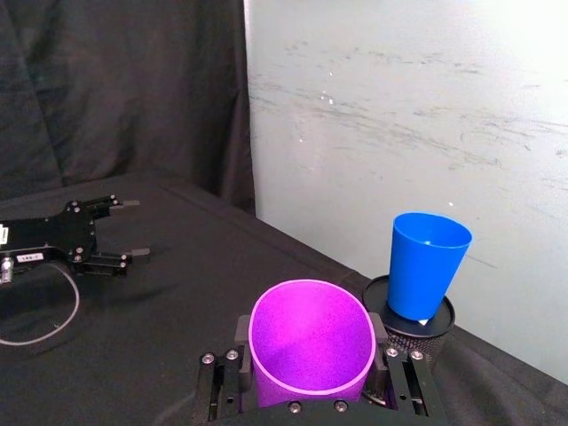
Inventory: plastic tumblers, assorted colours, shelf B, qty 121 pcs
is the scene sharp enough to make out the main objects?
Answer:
yes, reasonably sharp
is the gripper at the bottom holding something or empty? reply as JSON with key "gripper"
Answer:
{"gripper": "holding"}
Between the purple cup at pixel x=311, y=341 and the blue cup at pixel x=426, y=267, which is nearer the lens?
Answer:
the purple cup
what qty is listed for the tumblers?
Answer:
121 pcs
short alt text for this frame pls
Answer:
Robot workspace with two cups and a second gripper
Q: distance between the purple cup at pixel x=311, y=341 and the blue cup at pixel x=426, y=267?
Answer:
approximately 14.5 centimeters
